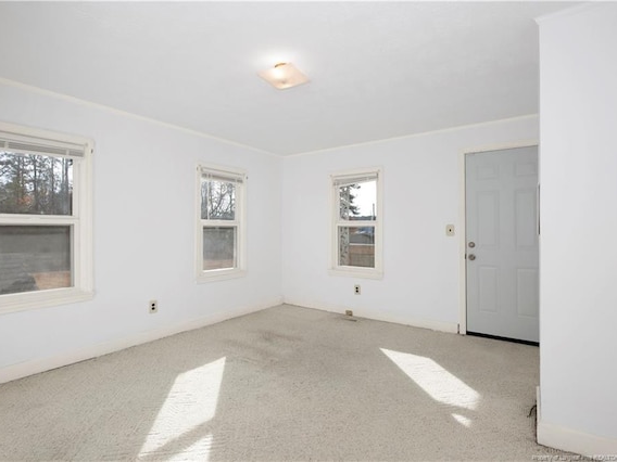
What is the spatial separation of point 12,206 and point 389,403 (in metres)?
3.22

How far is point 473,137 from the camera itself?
3.87 m

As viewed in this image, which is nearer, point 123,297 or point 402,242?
point 123,297

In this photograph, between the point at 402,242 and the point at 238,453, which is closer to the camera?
the point at 238,453

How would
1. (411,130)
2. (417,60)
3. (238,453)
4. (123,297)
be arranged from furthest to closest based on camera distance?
(411,130) > (123,297) > (417,60) > (238,453)

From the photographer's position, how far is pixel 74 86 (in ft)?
8.83

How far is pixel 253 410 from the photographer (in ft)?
7.26

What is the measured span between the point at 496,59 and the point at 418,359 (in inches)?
97.2

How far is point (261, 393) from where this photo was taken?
8.04 feet

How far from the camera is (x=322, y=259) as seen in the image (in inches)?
196

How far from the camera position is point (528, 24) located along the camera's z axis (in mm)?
1954

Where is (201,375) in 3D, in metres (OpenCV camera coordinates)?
(-0.85, 1.15, 2.72)

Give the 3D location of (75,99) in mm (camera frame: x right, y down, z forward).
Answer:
(-2026, -1146, 2946)

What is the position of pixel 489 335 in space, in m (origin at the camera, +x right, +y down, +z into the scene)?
(1.96, 1.14, 3.79)

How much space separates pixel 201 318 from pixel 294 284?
1.60 meters

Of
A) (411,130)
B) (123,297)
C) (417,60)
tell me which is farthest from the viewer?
(411,130)

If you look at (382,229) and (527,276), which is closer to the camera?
(527,276)

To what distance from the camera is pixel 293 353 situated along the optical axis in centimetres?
327

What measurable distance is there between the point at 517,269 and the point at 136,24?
3.93 m

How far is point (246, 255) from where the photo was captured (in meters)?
4.72

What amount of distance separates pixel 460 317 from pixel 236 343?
2.49 meters

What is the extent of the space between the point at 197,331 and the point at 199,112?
2372mm

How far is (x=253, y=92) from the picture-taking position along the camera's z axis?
9.37ft
